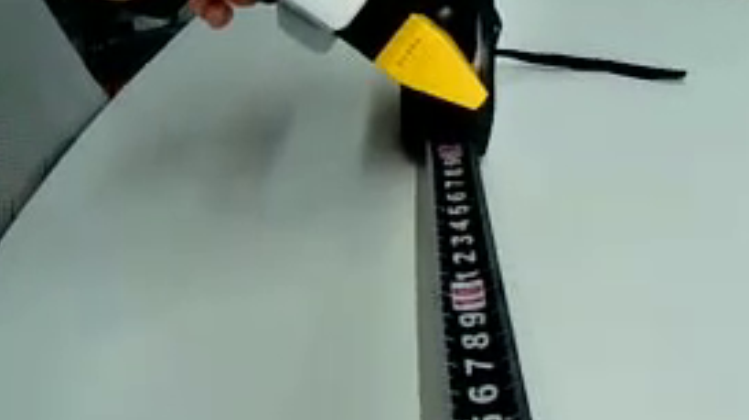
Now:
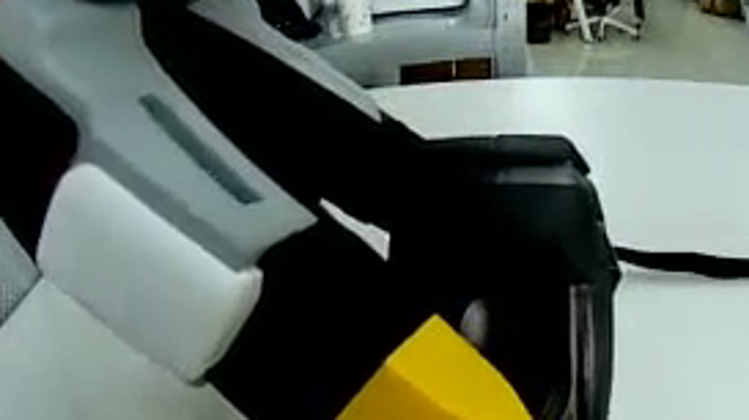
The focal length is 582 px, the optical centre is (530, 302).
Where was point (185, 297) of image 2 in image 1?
out of view
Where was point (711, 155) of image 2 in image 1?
[593, 17]
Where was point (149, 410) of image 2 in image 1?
[229, 134]
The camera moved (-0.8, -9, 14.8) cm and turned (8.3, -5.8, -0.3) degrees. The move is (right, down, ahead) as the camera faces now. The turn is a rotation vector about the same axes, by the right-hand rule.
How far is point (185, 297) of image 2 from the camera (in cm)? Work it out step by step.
In image 1: out of view, so can't triangulate
Depth by eye ~ 6.7 cm
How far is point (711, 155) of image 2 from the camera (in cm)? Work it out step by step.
In image 1: (593, 17)
Lens distortion: too large to triangulate
Depth by eye ~ 34.3 cm
